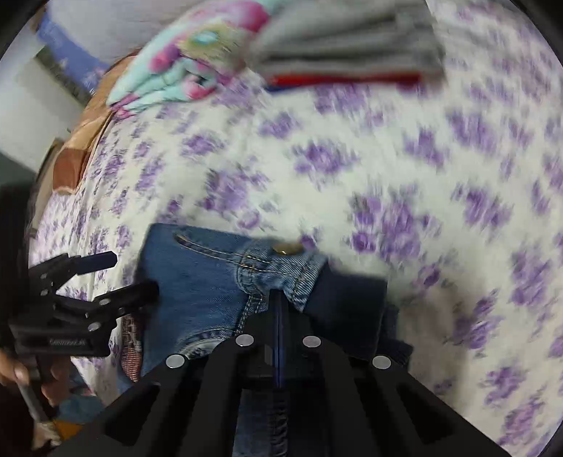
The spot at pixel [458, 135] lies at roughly 6.5 in from the camera.
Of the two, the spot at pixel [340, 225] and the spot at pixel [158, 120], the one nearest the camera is the spot at pixel [340, 225].
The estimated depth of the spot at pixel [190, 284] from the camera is 5.6 in.
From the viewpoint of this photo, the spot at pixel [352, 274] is 6.4 in away.
